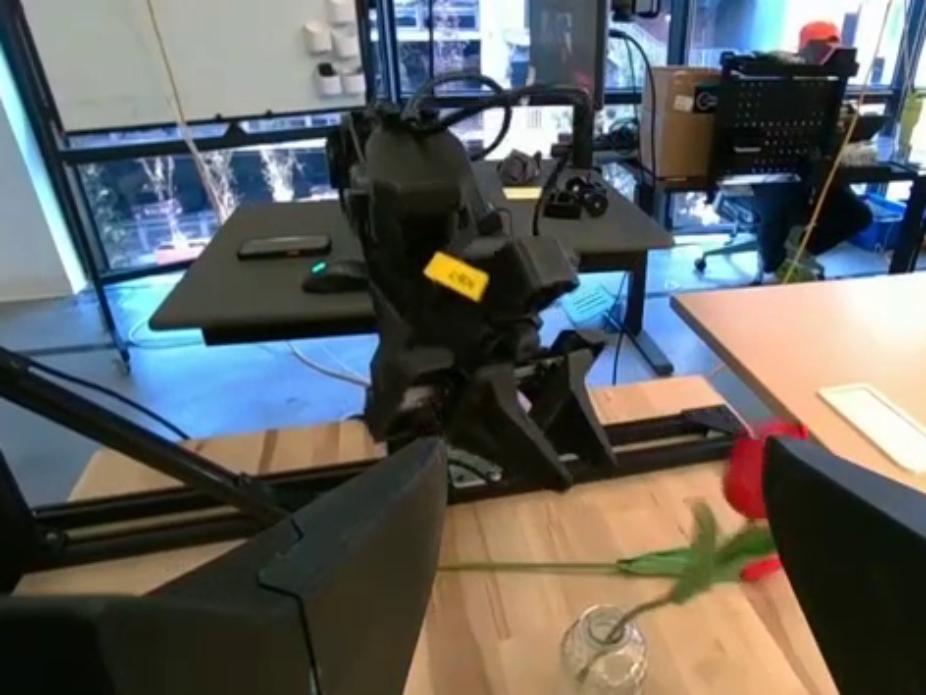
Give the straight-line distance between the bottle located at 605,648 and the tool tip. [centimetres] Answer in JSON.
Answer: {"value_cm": 35.2}
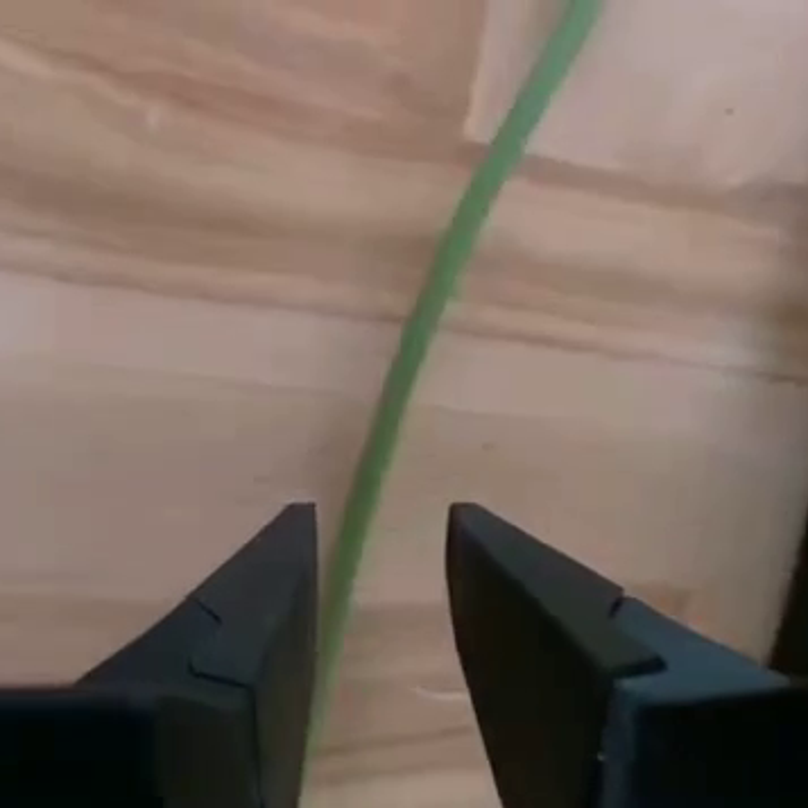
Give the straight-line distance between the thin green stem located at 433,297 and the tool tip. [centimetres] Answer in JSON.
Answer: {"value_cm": 4.5}
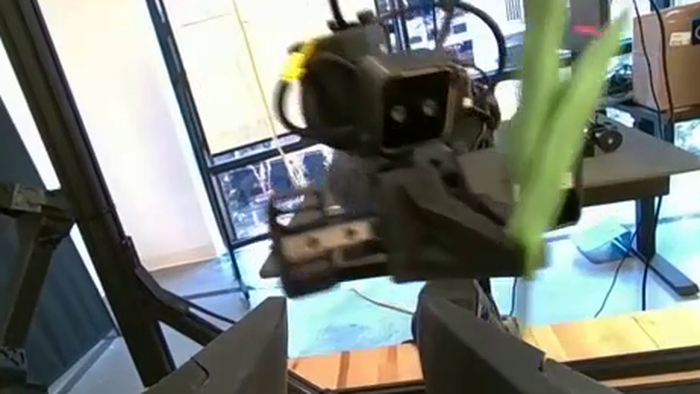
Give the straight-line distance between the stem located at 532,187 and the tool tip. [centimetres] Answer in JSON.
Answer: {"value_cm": 10.1}
